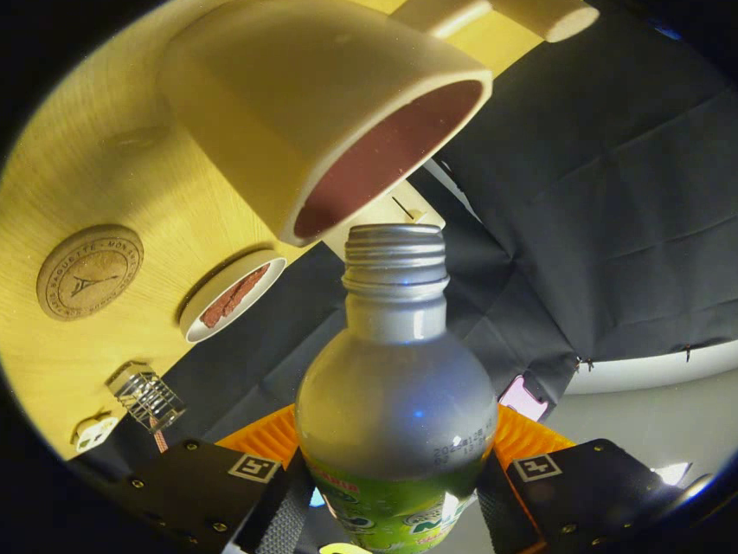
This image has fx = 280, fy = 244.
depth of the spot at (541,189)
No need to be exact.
approx. 70 centimeters
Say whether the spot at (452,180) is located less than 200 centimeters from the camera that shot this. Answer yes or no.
yes
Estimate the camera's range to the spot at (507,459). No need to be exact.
approx. 7 centimeters
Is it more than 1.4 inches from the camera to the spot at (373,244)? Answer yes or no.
yes
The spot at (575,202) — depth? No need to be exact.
approx. 66 centimeters
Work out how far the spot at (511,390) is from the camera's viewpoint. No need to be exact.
approx. 86 centimeters
